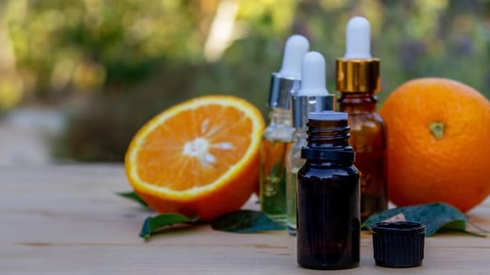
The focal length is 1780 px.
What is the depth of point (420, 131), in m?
0.949
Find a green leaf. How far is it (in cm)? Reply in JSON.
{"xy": [429, 218], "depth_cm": 90.5}
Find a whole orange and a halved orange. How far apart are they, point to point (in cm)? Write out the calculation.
Whole orange: at (443, 144), depth ≈ 94.8 cm
Halved orange: at (197, 157), depth ≈ 95.6 cm
Difference in the image plane ≈ 13.0 cm
Depth difference = 95.6 − 94.8 = 0.8 cm
Total distance = √(difference in the image plane² + depth difference²) = √(13.0² + 0.8²) = 13.0 cm
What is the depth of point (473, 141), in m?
0.950
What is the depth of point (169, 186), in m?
0.952
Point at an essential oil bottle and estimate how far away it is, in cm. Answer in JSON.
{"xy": [364, 115], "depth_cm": 92.3}
